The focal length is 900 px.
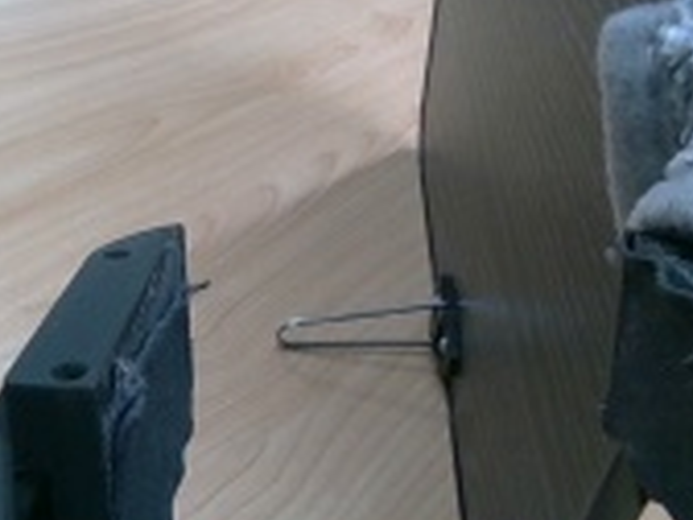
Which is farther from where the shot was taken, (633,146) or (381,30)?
(381,30)

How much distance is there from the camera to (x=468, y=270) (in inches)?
13.69

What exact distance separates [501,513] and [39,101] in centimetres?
27.3

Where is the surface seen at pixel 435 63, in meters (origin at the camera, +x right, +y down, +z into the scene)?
(0.044, -0.098, 0.452)

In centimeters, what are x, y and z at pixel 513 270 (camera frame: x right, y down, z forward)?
(5.3, 0.3, 28.7)

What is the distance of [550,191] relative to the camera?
0.833ft

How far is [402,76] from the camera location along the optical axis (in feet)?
1.763

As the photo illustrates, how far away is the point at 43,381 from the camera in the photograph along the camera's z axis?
0.245 ft

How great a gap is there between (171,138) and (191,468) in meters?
0.176

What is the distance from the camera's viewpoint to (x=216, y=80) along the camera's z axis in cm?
46.8

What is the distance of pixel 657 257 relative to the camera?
0.320 feet

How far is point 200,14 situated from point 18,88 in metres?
0.133

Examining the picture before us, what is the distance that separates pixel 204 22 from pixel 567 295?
0.330 metres

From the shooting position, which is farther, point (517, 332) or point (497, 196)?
point (497, 196)

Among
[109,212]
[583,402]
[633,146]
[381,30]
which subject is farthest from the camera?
[381,30]

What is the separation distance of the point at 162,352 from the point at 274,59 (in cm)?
42.5

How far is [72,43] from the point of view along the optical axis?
445 mm

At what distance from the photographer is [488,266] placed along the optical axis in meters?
0.319

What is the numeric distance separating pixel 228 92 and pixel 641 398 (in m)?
0.388

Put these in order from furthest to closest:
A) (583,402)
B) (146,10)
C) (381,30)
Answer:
(381,30) → (146,10) → (583,402)

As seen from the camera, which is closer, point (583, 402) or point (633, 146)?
point (633, 146)

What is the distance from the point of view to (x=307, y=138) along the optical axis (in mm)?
461

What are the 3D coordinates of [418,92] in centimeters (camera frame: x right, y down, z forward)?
(4.2, -9.8, 53.1)
